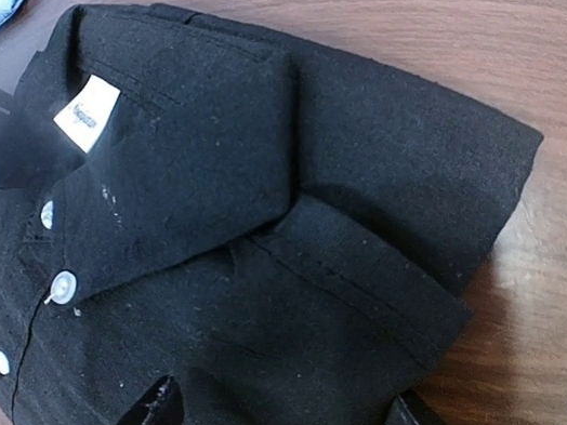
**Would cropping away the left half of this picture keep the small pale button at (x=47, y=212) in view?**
no

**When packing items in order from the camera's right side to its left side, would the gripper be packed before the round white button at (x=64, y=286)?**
yes

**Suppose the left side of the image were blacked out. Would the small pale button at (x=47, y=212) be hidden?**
yes

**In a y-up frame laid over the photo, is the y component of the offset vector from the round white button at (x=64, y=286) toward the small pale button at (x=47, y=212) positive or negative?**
positive

